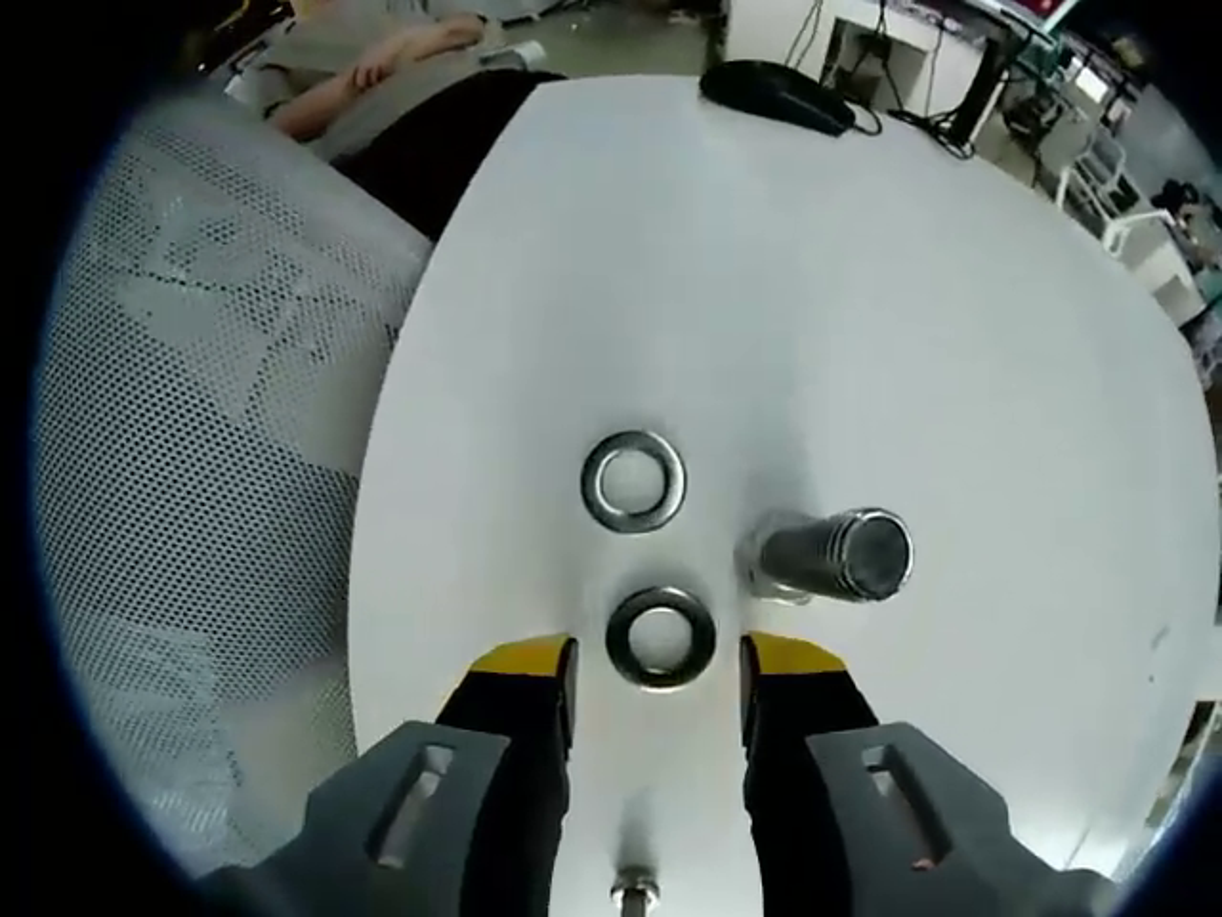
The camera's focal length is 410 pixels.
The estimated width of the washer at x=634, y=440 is 0.037 m.
